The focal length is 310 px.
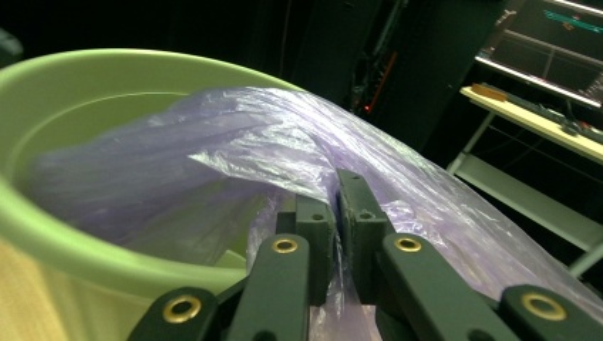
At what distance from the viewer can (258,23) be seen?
55.11 inches

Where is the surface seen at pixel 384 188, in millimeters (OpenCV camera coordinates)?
(39, 8, 142)

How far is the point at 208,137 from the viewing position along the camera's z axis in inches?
5.90

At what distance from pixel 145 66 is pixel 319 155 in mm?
171

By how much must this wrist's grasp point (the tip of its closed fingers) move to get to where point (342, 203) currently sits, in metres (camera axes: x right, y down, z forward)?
(0.003, 0.003, -0.023)

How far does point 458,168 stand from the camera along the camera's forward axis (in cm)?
178.4

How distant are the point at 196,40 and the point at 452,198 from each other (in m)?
1.47

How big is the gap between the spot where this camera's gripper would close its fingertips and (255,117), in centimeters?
6.7

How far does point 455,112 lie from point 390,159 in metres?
1.64

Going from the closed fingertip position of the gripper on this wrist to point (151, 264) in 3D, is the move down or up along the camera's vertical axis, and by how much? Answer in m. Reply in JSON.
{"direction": "down", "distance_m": 0.019}

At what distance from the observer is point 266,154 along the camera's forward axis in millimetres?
131

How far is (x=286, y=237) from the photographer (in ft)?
0.23

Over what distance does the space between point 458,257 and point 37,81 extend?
0.22 metres

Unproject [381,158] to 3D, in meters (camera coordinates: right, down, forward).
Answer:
(0.042, -0.006, 0.159)

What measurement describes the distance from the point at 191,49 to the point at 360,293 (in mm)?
1525

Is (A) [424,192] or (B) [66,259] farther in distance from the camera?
(A) [424,192]

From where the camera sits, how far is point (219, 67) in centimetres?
25.7

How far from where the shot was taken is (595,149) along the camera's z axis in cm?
115.2

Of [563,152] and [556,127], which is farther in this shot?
[563,152]

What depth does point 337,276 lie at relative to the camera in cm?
8.2

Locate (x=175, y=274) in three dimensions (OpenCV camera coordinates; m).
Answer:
(-0.033, 0.028, 0.082)

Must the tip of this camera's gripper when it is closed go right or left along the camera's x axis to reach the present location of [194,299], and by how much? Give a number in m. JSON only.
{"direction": "left", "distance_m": 0.029}

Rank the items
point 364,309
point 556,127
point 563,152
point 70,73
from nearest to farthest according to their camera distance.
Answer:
point 364,309
point 70,73
point 556,127
point 563,152

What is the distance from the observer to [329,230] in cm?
7.9

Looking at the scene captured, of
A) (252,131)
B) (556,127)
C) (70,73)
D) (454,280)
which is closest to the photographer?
(454,280)

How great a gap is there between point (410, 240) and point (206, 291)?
0.04m
